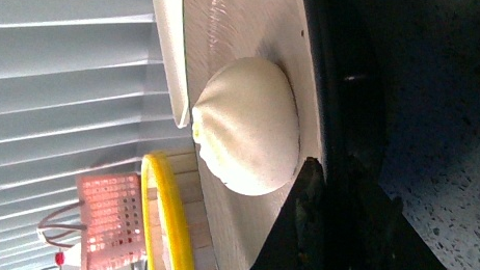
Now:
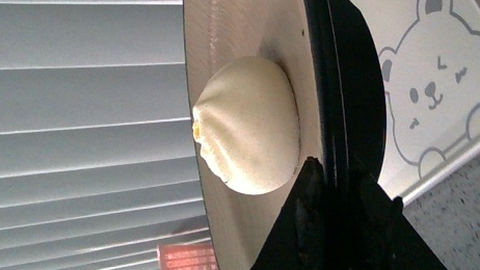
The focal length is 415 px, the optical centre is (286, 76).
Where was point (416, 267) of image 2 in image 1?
on the gripper
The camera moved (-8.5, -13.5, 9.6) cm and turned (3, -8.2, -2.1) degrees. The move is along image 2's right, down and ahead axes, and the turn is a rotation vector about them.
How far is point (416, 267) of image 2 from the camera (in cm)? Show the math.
Same point in image 1: it moves with the camera, so can't triangulate
Depth ≈ 6.5 cm
